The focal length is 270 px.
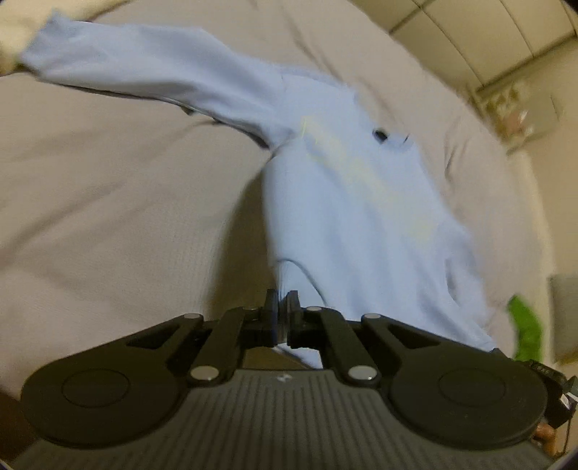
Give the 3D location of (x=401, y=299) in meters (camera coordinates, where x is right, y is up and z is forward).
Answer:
(0.182, -0.098, 0.394)

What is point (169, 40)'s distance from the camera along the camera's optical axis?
0.268 meters

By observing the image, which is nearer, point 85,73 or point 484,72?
point 85,73

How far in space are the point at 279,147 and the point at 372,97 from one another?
14.88 inches

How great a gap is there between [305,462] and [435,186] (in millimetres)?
700

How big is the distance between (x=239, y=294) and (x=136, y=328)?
11.0cm

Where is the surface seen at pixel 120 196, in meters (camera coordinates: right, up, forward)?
(-0.166, 0.041, 0.229)

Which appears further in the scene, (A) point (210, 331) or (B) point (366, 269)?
(B) point (366, 269)

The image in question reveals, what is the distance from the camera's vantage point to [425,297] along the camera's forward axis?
0.433 metres

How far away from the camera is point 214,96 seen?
0.988ft

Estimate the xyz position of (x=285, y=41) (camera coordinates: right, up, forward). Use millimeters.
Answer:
(-4, 394, 438)

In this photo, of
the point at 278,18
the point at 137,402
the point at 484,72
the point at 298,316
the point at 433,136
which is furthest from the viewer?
the point at 484,72

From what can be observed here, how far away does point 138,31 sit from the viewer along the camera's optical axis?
0.255 metres

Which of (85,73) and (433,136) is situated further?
(433,136)

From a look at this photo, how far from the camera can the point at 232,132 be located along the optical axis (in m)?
0.324

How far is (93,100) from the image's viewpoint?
223 millimetres

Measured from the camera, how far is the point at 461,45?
122.9 cm

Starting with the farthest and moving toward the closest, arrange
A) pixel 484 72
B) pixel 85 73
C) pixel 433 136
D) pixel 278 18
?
pixel 484 72 → pixel 433 136 → pixel 278 18 → pixel 85 73

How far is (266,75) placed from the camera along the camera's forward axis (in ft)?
1.168

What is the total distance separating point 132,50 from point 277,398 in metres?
0.398

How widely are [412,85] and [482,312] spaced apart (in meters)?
0.760

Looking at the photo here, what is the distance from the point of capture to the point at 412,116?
25.53 inches

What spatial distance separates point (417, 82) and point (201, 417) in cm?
109.1
